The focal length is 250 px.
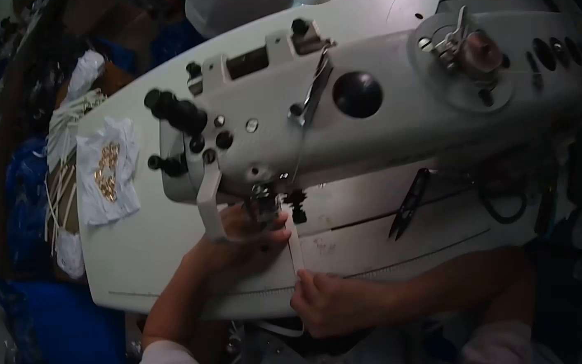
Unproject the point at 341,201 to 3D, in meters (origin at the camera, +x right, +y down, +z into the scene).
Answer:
(0.070, 0.027, 0.347)

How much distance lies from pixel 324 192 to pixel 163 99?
10.47 inches

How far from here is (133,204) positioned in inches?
16.88

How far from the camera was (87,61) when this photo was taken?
2.432 ft

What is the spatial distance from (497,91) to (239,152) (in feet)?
0.552

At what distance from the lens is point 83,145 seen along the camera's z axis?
42.7 centimetres

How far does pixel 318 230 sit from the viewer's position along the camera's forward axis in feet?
1.160

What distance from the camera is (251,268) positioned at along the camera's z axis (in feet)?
1.187

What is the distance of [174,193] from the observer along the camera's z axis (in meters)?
0.161

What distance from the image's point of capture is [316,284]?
290 mm

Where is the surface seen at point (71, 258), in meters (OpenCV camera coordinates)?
(-0.780, 0.299, 0.627)

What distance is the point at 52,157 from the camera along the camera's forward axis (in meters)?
0.785

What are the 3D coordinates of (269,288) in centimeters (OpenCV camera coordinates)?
(-3.0, 15.9, 35.4)

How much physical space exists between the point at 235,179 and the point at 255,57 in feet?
0.292

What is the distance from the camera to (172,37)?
1.113 m
